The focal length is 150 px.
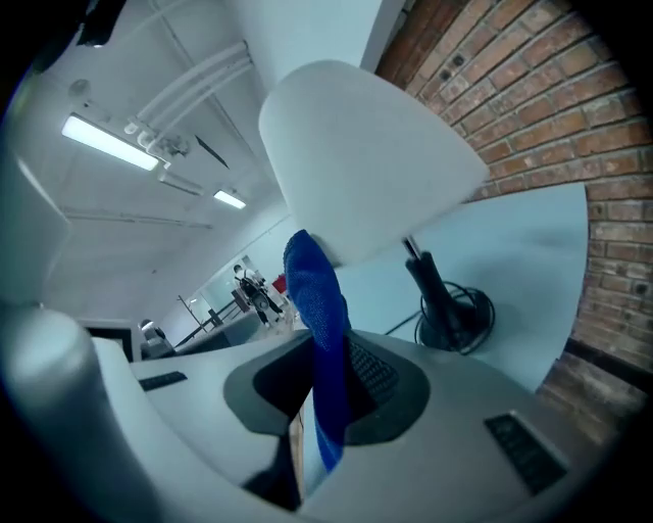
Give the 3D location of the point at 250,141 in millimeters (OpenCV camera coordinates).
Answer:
(-1416, -2060, 2222)

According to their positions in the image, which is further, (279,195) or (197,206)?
(279,195)

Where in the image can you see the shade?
(366, 169)

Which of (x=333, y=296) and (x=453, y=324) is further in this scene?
(x=453, y=324)

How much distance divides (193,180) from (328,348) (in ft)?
9.789

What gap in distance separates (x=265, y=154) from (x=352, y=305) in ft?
11.889

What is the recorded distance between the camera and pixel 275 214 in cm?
466.4

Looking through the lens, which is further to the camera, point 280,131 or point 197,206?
point 197,206

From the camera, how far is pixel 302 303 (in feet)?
0.340

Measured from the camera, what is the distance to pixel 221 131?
1714 mm

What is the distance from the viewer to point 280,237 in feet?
15.607

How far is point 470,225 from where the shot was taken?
0.370 meters

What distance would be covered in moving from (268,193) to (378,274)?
4.986m

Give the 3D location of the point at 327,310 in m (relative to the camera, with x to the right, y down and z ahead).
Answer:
(-0.001, 0.036, 0.099)

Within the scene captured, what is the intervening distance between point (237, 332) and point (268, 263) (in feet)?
16.388

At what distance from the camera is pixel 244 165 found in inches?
111.13

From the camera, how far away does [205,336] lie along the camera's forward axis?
10.1 centimetres

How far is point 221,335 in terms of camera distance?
114 millimetres
